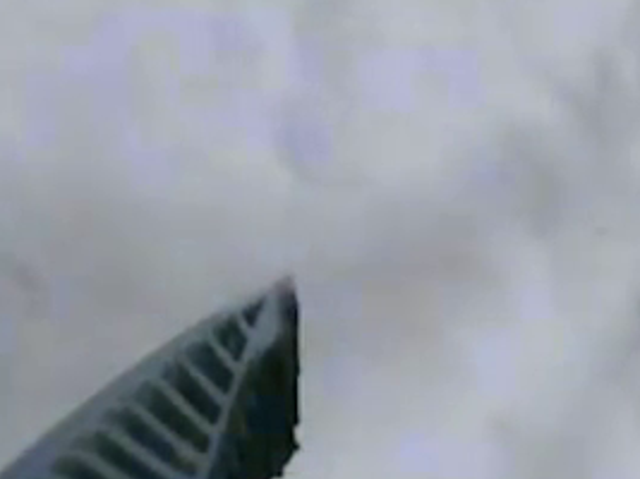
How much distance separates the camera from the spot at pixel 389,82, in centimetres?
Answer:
Around 15.1 centimetres.
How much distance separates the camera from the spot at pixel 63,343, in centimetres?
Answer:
Around 16.7 centimetres.
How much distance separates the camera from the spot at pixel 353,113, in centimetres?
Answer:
Around 15.3 centimetres.
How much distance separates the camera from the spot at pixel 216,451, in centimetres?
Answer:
Around 10.4 centimetres.
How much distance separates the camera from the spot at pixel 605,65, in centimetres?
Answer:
Around 14.6 centimetres.
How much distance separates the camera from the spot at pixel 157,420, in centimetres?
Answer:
Around 10.7 centimetres.
